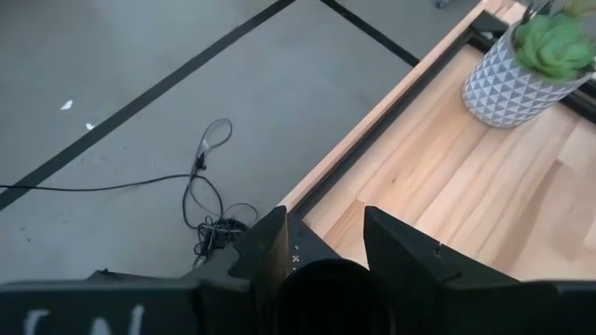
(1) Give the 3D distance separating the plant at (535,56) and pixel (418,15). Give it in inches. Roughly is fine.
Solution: About 67 in.
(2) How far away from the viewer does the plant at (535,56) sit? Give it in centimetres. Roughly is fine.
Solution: Maybe 41 cm.
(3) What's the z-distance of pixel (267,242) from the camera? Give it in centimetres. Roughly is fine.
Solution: The depth is 8 cm.
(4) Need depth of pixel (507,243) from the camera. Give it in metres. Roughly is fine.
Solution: I'd say 0.45 m.
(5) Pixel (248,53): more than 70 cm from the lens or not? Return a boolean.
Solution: True
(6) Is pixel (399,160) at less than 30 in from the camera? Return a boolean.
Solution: True
